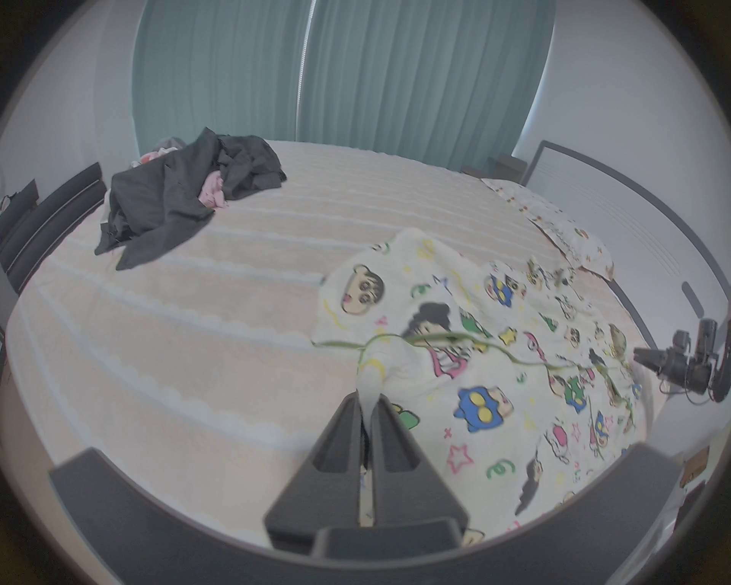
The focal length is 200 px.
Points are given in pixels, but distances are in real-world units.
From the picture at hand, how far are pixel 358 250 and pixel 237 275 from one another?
0.157m

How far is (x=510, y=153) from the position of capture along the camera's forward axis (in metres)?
1.149

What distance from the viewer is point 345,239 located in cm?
28.1

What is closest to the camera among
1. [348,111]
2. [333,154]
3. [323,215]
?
[323,215]

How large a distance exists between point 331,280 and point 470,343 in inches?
5.84

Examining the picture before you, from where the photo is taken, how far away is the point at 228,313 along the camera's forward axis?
0.168 meters

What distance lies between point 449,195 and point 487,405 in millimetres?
636

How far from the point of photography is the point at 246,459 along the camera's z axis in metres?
0.093

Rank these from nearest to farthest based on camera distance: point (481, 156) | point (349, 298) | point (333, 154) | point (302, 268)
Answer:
point (349, 298) < point (302, 268) < point (333, 154) < point (481, 156)

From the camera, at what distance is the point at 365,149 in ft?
4.049

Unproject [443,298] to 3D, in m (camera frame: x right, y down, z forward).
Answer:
(0.077, 0.006, 0.182)

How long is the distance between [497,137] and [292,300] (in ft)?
6.255

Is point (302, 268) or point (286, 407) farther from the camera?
point (302, 268)

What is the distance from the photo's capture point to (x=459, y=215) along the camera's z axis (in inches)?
17.83

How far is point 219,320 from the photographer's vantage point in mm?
161

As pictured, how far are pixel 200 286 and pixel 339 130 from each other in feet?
4.851

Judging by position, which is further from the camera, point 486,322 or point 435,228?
point 435,228

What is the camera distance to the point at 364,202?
395mm

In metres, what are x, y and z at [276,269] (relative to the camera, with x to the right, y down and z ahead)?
(-0.104, -0.027, 0.219)

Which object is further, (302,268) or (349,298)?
(302,268)

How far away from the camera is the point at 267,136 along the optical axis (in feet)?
3.700

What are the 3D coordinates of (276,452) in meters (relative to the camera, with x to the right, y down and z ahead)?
(-0.058, 0.105, 0.101)

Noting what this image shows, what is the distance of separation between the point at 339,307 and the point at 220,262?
0.165 meters
